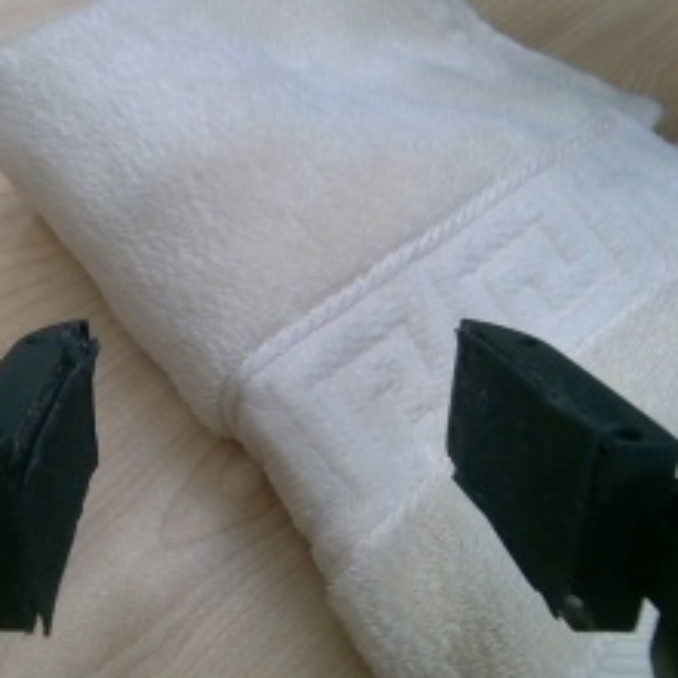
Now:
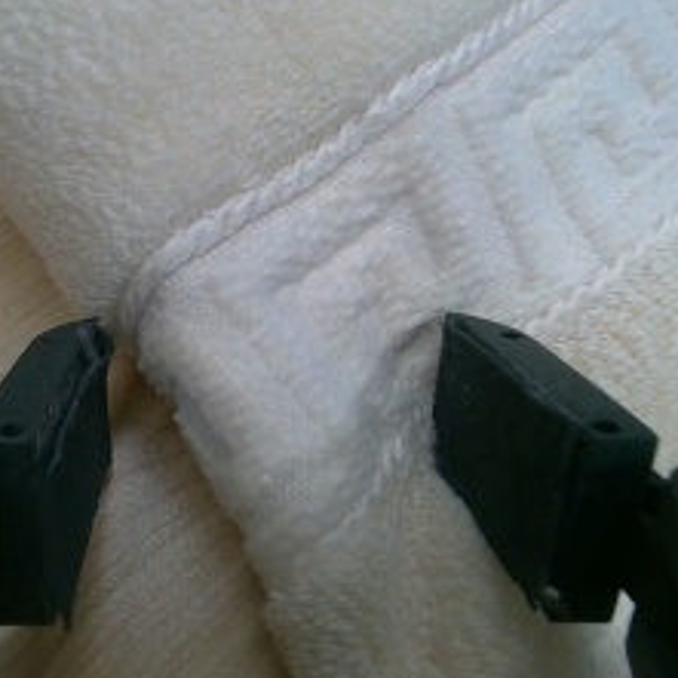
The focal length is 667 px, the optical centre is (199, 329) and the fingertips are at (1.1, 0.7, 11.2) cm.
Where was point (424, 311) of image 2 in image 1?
[424, 397]
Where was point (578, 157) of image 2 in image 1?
[518, 299]
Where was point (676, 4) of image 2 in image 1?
[580, 200]
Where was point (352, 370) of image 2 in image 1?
[376, 435]
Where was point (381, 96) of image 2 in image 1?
[378, 264]
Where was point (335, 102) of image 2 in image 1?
[348, 266]
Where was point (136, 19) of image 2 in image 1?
[218, 229]
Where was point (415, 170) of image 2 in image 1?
[406, 307]
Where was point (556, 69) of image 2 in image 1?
[497, 244]
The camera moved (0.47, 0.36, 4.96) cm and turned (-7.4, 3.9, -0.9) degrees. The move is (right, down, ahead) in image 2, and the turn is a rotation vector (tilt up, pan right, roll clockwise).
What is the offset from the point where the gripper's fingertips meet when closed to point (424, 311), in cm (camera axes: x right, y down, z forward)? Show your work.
Same point in image 1: (424, 397)
Lens distortion: small
Without the rotation = (424, 397) rotated by (7.4, -3.9, 0.9) degrees = (373, 313)
Shift in x = 373 - 424 = -51 px
Pixels from centre = 373 - 199 = 174 px
Depth = (focal length * move right - pixels from centre * move ahead) / shift = (667 * 0.47 - 174 * 4.96) / (-51) = (313.49 - 863.04) / (-51) = -549.55 / (-51) = 10.8 cm
Right of the camera = (x - centre x) * depth / focal length = (424 - 199) * 10.8 / 667 = 3.6 cm
Down from the camera = (y - centre y) * depth / focal length = (311 - 329) * 10.8 / 667 = -0.3 cm
Offset = (right, down, depth) - fingertips = (3.6, -0.3, 10.8) - (1.1, 0.7, 11.2) = (2.5, -1.0, -0.4) cm
Would closing now pinch that exact spot? maybe
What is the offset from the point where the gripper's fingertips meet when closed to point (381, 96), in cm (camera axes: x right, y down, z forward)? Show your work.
Same point in image 1: (378, 264)
Lens distortion: small
Without the rotation = (378, 264) rotated by (7.4, -3.9, 0.9) degrees = (335, 180)
Shift in y = 180 - 96 = 84 px
Pixels from centre = 180 - 329 = -149 px
Depth = (focal length * move down - pixels from centre * move ahead) / shift = (667 * 0.36 - (-149) * 4.96) / 84 = (240.12 - (-739.04)) / 84 = 979.16 / 84 = 11.7 cm
Right of the camera = (x - centre x) * depth / focal length = (381 - 199) * 11.7 / 667 = 3.2 cm
Down from the camera = (y - centre y) * depth / focal length = (96 - 329) * 11.7 / 667 = -4.1 cm
Offset = (right, down, depth) - fingertips = (3.2, -4.1, 11.7) - (1.1, 0.7, 11.2) = (2.1, -4.8, 0.5) cm
Would closing now pinch that exact spot? no
